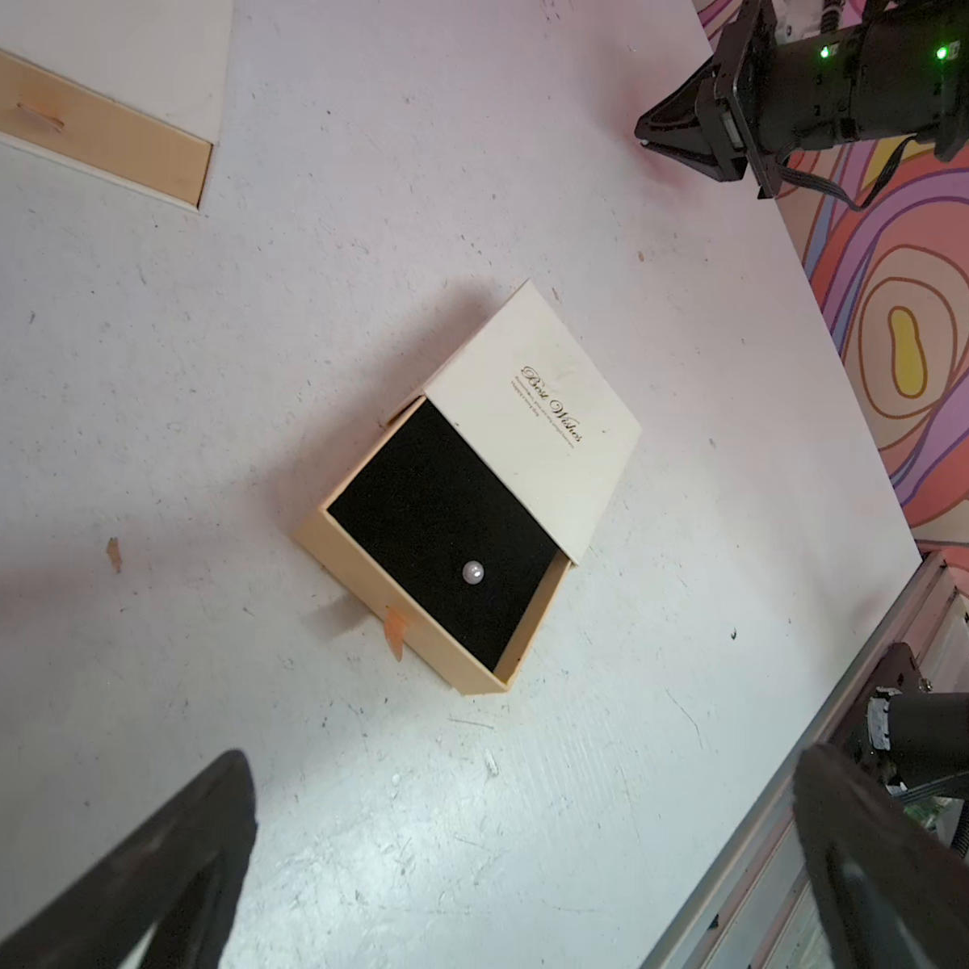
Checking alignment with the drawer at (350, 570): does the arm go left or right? left
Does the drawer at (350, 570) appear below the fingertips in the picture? no
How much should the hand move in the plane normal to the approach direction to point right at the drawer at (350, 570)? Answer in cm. left by 5.7, then down by 2.2
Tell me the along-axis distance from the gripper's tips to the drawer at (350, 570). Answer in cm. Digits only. 8.9
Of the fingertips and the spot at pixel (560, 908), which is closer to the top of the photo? the fingertips
